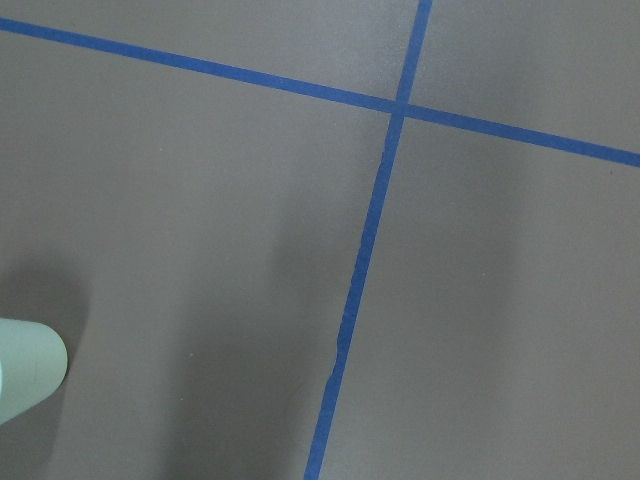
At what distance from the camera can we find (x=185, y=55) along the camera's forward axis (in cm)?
36.5

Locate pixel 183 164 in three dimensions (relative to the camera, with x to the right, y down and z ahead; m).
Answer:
(-0.105, -0.057, 0.354)

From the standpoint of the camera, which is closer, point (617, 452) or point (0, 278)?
point (617, 452)

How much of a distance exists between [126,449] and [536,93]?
0.401 meters

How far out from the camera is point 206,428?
1.084 ft

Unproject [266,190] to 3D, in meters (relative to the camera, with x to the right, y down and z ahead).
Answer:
(-0.041, -0.036, 0.349)

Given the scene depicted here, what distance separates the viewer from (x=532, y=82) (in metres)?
0.352

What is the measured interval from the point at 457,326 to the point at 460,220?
0.254ft

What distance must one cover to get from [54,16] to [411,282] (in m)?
0.356

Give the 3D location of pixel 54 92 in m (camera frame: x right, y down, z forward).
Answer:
(-0.211, -0.116, 0.365)

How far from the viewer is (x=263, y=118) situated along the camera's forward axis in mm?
356

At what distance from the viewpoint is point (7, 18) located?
375mm

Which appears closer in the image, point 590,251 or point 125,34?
point 590,251

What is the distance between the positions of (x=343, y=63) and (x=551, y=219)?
19.6cm

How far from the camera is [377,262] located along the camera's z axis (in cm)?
34.0

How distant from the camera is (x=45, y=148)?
0.360 metres

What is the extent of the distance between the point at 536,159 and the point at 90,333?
356 mm

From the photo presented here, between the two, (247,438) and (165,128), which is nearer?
(247,438)

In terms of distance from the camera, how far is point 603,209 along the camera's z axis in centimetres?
33.8

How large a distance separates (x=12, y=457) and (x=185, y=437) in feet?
0.418

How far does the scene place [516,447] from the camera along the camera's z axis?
0.321 m
